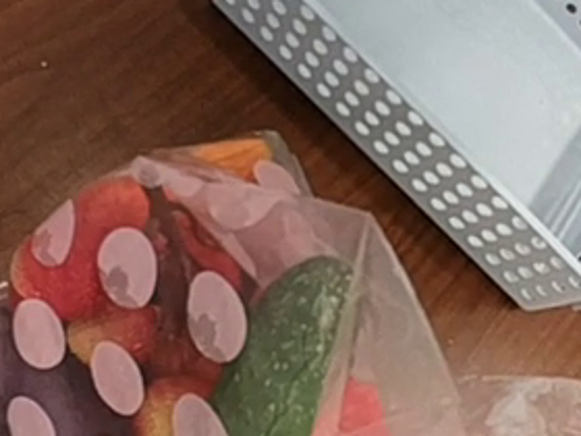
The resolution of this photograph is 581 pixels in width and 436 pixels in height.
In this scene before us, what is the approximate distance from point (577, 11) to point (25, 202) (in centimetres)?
37.6

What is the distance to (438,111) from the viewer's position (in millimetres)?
420

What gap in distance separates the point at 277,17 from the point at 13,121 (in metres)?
0.15

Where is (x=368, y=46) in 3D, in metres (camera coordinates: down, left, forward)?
(-0.105, -0.047, 0.416)

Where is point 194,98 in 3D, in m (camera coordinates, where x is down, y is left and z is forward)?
(-0.065, 0.053, 0.378)

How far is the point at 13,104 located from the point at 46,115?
1.9cm

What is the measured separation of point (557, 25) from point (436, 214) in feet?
0.63

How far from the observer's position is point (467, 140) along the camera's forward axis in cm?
42.0

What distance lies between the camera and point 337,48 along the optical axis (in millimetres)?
334

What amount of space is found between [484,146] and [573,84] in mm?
99

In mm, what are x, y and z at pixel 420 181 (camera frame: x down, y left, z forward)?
(-20, -70, 374)

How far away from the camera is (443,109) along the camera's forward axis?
1.380ft

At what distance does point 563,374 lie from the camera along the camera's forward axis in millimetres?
402

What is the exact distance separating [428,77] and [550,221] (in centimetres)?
11.9

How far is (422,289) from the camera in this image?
1.271 feet

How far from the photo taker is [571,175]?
437 millimetres

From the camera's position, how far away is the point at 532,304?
1.280 ft

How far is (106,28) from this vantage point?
373mm
